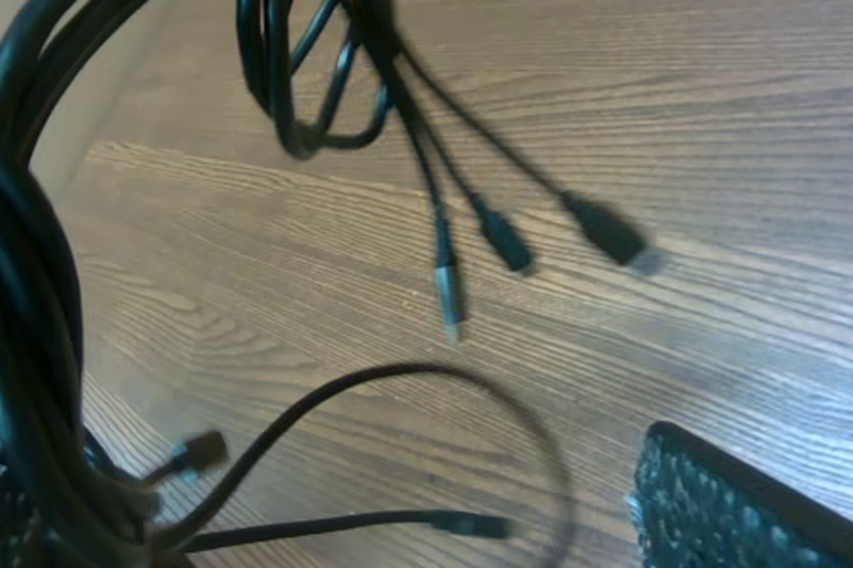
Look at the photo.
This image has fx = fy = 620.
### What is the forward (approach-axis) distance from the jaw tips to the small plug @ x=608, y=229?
About 29.7 centimetres

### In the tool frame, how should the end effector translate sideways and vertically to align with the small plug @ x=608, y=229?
Right by 17.0 centimetres; down by 10.0 centimetres

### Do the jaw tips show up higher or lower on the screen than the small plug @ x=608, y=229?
Lower

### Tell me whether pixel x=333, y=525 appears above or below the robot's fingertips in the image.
Below

